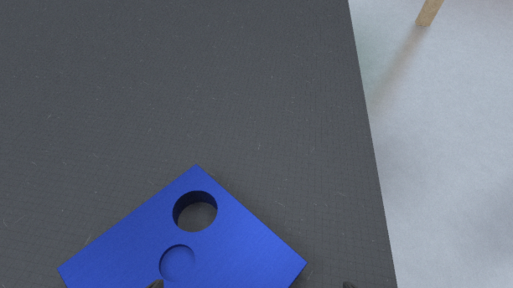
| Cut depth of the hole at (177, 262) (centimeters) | 0.6 cm |
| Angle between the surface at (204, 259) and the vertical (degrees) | 90° |
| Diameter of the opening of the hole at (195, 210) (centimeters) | 4.5 cm |
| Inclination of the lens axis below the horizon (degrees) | 50° |
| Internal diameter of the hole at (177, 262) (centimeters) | 3.2 cm |
